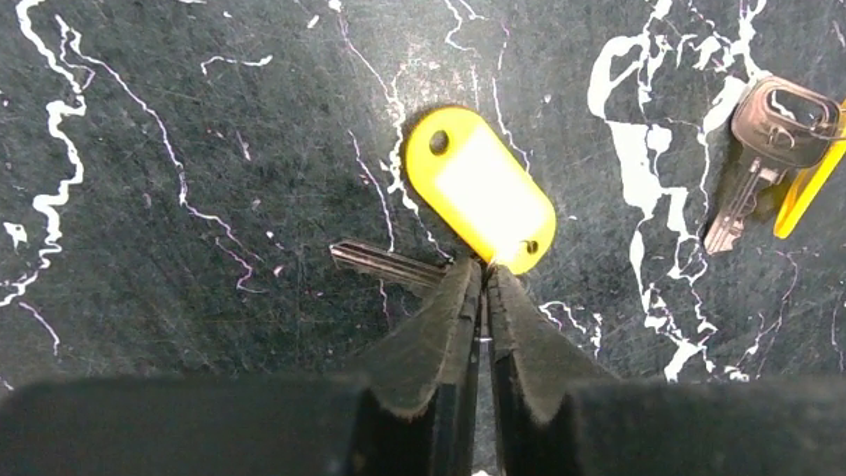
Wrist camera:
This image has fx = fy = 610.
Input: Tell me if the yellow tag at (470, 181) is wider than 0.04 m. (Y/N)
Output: N
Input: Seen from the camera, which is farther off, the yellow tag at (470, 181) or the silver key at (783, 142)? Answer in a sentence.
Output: For the yellow tag at (470, 181) versus the silver key at (783, 142), the deeper object is the silver key.
